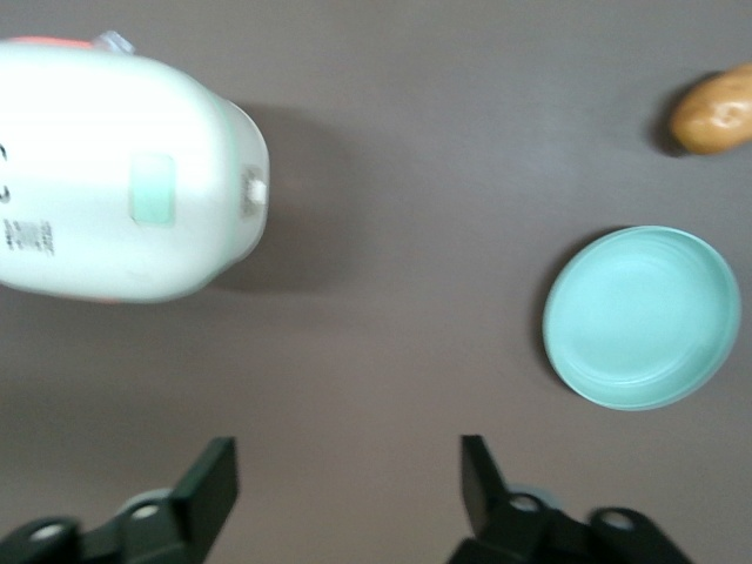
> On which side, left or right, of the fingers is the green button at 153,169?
left
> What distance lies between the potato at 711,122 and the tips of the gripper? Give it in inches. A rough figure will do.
17
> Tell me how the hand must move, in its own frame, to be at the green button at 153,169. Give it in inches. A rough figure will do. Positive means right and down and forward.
(-5, -4, 5)
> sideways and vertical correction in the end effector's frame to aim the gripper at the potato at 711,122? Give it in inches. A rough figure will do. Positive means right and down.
(12, -6)
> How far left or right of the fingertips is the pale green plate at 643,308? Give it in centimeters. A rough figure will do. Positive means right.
29
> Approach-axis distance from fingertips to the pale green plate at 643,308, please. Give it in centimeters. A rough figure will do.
33
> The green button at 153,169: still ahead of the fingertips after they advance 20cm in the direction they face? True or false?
False
